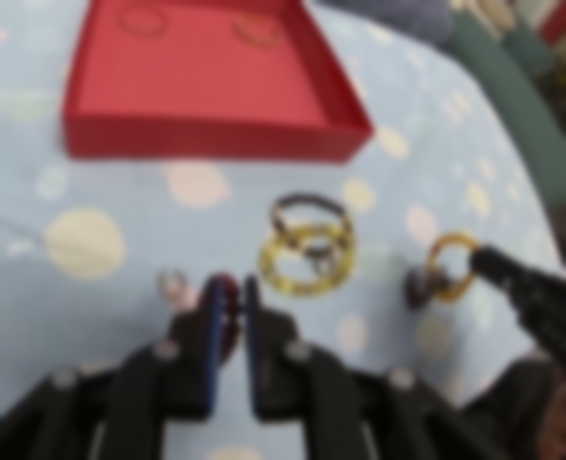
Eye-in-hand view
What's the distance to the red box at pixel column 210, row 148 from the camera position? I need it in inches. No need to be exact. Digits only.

9

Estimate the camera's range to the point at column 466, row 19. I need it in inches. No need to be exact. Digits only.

46

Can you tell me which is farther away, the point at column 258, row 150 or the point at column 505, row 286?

point at column 258, row 150

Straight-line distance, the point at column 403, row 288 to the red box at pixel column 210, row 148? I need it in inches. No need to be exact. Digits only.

8

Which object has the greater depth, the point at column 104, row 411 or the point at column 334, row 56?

point at column 334, row 56

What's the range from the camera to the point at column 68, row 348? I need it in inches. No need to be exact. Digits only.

6

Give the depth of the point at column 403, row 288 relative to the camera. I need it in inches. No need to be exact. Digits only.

11

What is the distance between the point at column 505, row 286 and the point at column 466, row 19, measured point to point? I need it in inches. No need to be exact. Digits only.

63

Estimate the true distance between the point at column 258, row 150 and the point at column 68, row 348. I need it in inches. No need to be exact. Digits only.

8

